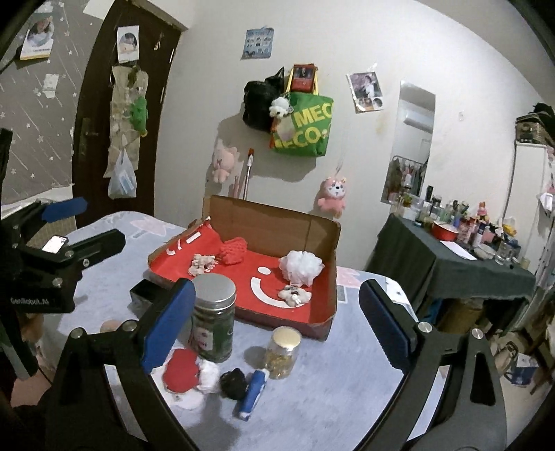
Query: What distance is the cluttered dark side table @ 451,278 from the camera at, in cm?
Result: 67.5
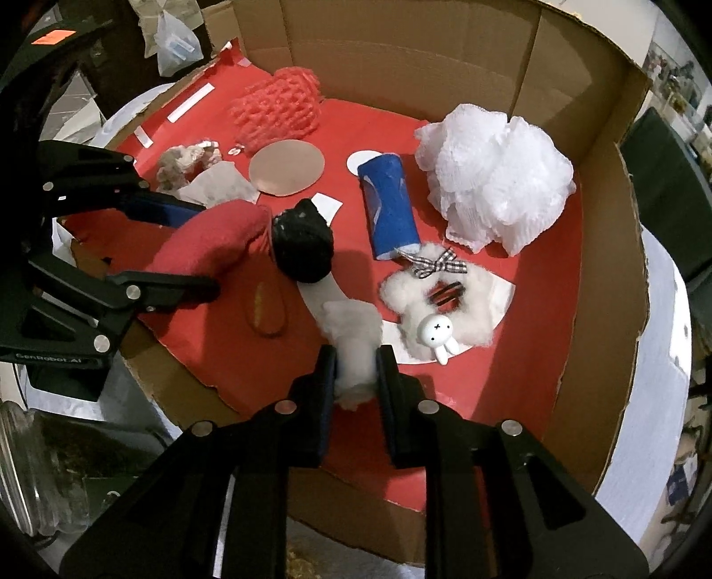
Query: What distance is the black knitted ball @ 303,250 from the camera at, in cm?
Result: 12.3
